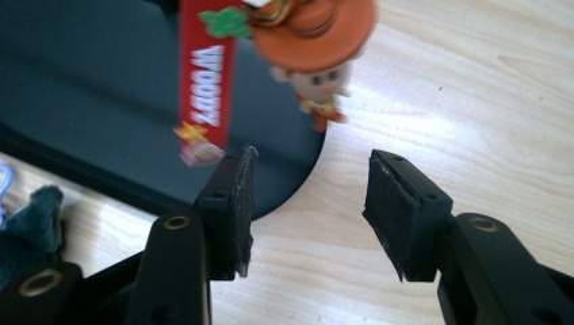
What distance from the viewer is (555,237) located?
0.699 feet

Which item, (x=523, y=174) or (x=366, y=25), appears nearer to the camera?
(x=366, y=25)

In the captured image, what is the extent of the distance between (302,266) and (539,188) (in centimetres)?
18.4

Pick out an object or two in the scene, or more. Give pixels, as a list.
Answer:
- red strap (206, 75)

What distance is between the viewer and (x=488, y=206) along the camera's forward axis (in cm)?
21.5

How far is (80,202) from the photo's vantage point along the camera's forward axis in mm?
219

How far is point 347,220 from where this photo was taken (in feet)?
0.707

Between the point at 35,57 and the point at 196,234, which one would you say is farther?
the point at 35,57

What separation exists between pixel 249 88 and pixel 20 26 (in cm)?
18.5

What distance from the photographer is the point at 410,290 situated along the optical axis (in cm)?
21.1

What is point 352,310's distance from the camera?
211mm

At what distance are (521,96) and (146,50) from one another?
287 millimetres

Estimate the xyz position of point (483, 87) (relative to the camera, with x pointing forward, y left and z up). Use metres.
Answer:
(0.222, -0.150, 0.057)

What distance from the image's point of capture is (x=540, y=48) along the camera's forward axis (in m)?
0.223

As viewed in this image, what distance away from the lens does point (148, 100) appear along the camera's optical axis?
0.222 meters

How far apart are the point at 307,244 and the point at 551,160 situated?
191mm

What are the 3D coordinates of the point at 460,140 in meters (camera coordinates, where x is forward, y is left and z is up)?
(0.219, -0.130, 0.017)

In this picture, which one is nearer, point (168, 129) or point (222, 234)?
point (222, 234)
